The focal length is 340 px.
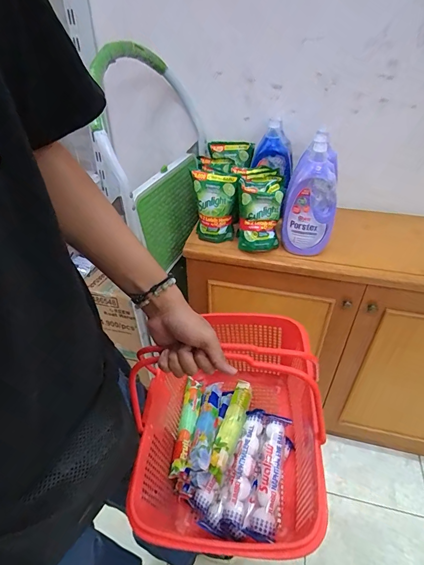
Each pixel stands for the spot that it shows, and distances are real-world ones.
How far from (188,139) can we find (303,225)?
0.519 metres

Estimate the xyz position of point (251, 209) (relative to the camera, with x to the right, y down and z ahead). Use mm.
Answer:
(98, -183, 852)

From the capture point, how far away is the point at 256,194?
832mm

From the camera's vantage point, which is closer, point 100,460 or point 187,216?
point 100,460

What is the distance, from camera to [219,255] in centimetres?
93.1

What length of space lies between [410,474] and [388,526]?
0.707 ft

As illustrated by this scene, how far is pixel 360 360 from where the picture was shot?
111.2 centimetres

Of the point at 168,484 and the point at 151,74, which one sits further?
the point at 151,74

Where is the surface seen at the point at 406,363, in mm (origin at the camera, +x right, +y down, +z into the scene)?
(609, 254, 1062)

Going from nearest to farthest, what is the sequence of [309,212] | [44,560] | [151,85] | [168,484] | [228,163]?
[44,560] < [168,484] < [309,212] < [228,163] < [151,85]

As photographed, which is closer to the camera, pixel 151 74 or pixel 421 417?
pixel 151 74

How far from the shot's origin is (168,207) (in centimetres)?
97.3

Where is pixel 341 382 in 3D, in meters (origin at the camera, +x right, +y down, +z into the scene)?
(0.456, 0.352, 1.198)

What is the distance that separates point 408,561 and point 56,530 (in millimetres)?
1251

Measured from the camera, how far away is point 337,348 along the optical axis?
1.106 meters

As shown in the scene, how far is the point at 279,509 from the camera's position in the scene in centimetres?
63.9

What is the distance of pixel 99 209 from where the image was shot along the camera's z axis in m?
0.436

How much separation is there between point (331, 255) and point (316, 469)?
0.576 m

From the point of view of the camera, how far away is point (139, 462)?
0.544 m

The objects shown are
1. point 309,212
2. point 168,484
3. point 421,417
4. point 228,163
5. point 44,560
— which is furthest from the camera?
point 421,417

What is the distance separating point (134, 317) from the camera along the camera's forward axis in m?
1.080

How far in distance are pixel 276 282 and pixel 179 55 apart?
782mm

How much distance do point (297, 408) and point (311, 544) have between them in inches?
13.42
